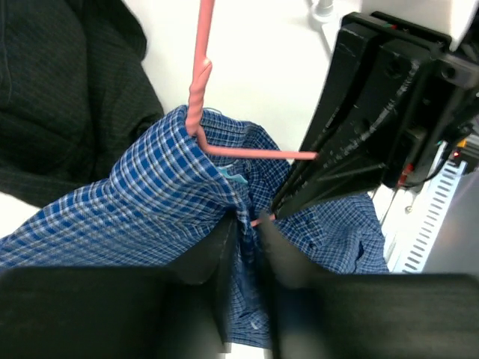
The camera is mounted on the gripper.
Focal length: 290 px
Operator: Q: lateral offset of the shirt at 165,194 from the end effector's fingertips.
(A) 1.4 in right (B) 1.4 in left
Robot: B
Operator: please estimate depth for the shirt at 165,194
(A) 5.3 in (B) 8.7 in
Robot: A
